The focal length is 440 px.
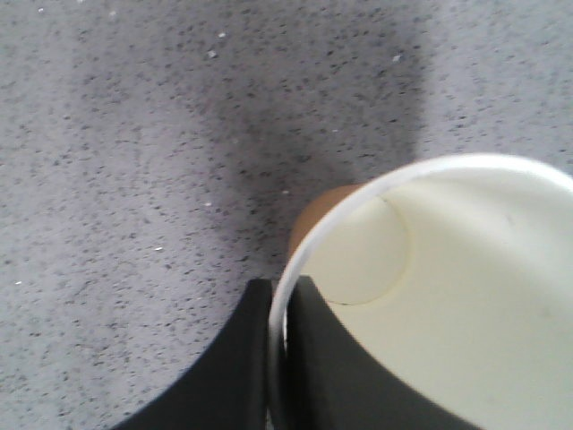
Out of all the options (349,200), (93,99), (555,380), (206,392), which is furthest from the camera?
(93,99)

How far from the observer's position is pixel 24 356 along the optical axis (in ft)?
0.733

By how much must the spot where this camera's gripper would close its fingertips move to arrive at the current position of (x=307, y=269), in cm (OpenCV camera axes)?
(1.5, 0.8, 9.7)

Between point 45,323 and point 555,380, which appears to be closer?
point 555,380

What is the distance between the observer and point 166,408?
0.209ft

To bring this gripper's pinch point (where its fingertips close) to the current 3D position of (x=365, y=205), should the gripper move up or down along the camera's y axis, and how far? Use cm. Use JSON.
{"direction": "up", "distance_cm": 2.3}

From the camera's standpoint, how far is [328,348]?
3.26 inches

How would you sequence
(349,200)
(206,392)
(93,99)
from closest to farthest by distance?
(206,392) < (349,200) < (93,99)

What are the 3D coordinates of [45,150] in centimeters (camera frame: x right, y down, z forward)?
(-11.5, -2.1, 22.1)

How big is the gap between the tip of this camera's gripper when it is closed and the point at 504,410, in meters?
0.071

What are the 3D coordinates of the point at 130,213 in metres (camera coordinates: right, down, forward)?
(-0.073, 0.011, 0.222)

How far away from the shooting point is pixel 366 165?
221 millimetres

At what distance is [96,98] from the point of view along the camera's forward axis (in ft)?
0.724

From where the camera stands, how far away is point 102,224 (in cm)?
22.2

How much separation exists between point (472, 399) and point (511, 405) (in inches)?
0.56

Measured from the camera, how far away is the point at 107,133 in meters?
0.221

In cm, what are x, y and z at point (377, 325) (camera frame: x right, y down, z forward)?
(4.4, 5.8, 19.4)

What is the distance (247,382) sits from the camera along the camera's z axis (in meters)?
0.071

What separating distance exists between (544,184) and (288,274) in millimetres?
59

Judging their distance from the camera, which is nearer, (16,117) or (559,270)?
(559,270)

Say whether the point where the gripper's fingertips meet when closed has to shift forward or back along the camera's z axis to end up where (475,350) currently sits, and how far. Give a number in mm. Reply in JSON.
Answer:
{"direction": "forward", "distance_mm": 24}

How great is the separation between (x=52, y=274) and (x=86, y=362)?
47 mm

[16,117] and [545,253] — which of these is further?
[16,117]

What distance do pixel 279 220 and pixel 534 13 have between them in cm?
16.1

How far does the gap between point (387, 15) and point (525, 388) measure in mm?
171

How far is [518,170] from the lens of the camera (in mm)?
96
